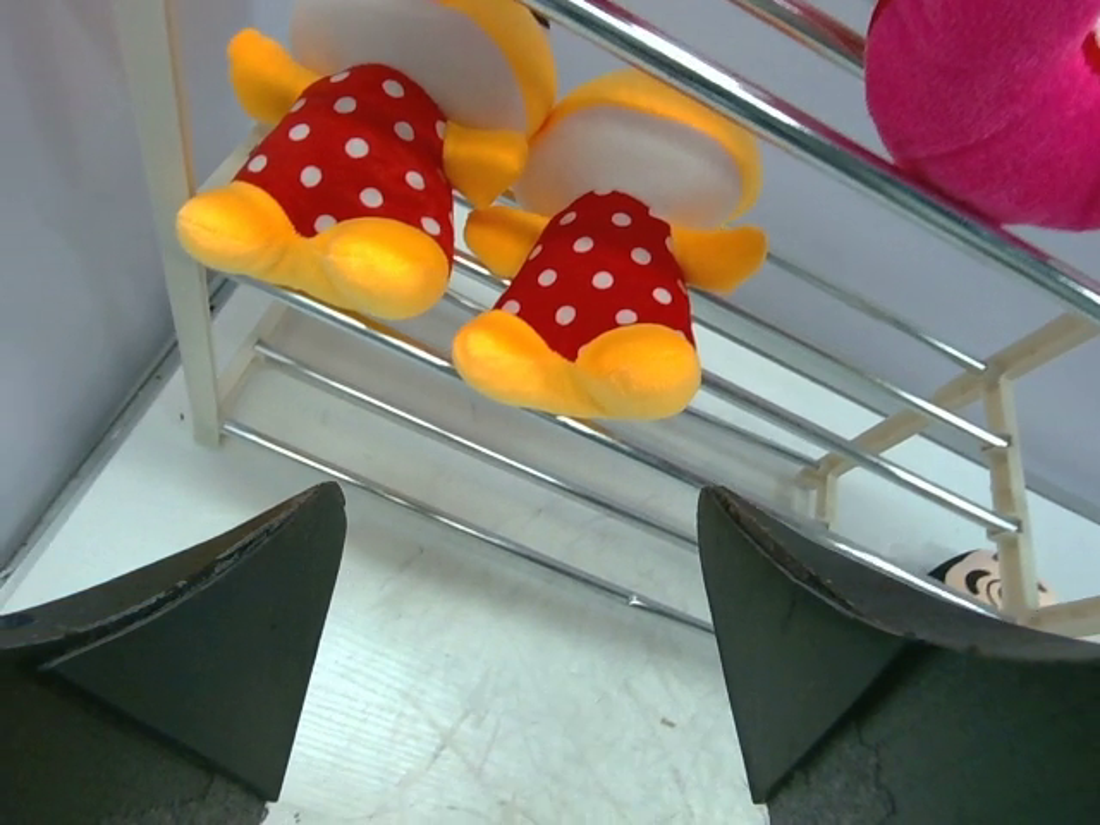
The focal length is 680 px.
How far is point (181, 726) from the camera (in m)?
0.084
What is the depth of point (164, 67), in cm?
19.9
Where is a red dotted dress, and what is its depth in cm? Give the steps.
Position in the image: (356, 146)
Endpoints: (263, 140), (442, 163)
Apparent span = √((442 − 263)² + (163 − 140)²) = 180 px
True span ≈ 6.8 cm
Distance = focal length × true span / apparent span = 680 × 6.8 / 180 = 25.7 cm
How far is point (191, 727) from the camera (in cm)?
8.7
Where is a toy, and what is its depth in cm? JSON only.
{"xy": [403, 102], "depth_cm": 26.2}
